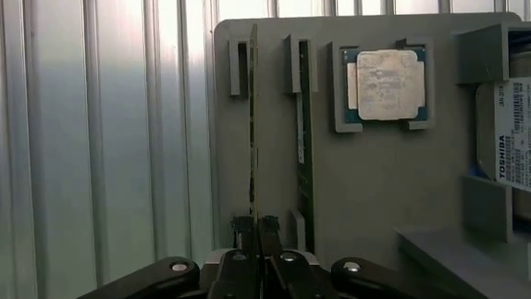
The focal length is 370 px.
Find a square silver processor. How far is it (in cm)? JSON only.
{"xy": [389, 84], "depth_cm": 22.2}
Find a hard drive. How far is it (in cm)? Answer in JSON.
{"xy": [514, 136], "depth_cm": 20.0}
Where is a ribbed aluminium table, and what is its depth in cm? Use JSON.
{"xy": [104, 140], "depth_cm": 24.0}
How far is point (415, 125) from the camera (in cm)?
22.6
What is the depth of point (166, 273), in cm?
9.5
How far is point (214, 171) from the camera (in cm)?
24.1
